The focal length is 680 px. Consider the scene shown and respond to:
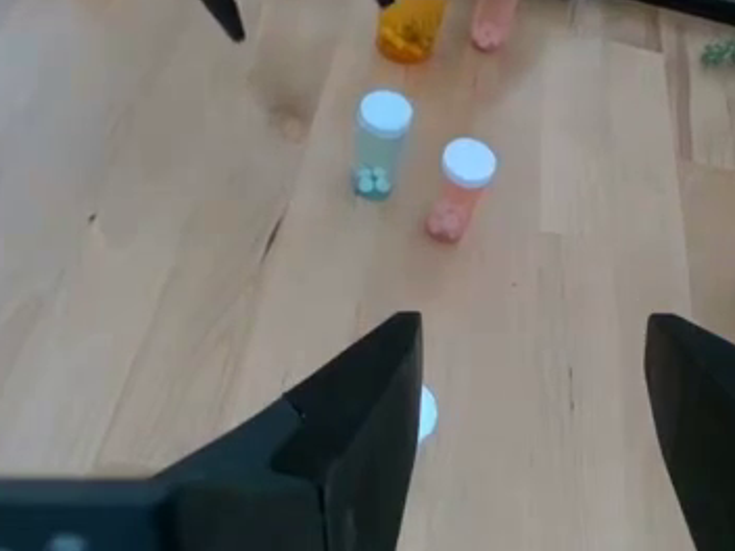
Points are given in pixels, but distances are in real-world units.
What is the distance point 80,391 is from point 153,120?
16.0cm

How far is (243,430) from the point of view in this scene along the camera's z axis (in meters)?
0.072

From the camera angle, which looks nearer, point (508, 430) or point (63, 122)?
point (508, 430)

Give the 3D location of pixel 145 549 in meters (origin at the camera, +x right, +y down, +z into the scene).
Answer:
(-0.011, 0.014, 0.037)

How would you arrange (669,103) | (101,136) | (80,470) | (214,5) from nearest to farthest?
(214,5) → (80,470) → (101,136) → (669,103)

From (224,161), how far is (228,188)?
19mm

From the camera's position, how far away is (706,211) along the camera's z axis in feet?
1.333

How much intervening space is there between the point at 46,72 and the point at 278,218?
0.164m

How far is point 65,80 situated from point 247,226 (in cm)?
14.3

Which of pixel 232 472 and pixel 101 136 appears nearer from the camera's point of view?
pixel 232 472

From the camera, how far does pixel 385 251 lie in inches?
14.52

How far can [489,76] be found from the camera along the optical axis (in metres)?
0.447

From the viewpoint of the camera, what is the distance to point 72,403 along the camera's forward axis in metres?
0.315

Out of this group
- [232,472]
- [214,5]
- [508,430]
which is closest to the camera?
[232,472]

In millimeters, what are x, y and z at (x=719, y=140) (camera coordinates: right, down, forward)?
(247, -94, 440)

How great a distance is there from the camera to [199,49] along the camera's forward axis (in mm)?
431

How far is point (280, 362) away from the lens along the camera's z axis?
33.2 cm

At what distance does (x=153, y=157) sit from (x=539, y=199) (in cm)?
22.0

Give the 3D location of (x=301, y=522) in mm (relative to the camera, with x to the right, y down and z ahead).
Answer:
(-5, 19, 55)

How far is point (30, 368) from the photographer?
1.056ft

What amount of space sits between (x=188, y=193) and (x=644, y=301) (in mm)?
258

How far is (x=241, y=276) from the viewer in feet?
1.161

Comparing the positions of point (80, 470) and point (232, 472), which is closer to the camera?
point (232, 472)
